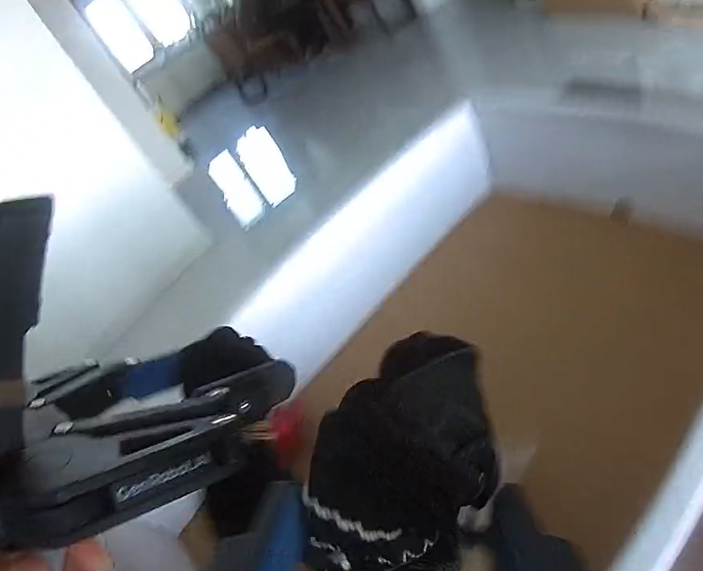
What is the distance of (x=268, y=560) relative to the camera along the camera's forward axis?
0.275 ft

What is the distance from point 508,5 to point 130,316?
10.498 ft

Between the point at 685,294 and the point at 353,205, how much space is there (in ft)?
0.902

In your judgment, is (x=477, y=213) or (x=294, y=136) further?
(x=294, y=136)

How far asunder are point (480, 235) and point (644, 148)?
0.165 m

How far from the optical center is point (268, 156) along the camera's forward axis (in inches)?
108.94

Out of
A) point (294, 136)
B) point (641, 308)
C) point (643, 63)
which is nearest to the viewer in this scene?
point (641, 308)

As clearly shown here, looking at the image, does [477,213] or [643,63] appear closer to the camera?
[477,213]

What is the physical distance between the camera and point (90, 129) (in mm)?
1815

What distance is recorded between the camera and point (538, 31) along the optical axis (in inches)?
95.54

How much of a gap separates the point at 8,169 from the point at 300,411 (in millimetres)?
1989

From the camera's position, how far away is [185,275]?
94.85 inches

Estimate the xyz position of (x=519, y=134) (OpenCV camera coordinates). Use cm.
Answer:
(12.8, -12.4, 36.1)

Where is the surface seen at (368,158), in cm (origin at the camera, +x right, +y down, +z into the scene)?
(6.6, -56.1, 210.9)

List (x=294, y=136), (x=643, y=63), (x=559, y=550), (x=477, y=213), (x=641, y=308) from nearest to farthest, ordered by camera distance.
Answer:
(x=559, y=550) → (x=641, y=308) → (x=477, y=213) → (x=643, y=63) → (x=294, y=136)

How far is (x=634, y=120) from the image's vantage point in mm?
267

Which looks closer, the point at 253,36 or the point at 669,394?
the point at 669,394

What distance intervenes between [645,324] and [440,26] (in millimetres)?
3678

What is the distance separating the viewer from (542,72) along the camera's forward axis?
6.424ft

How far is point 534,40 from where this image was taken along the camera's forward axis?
2.331 meters

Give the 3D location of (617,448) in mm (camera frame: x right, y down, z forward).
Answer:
(144, 84, 227)

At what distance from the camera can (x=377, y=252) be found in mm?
452

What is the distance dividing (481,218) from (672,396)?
0.786ft
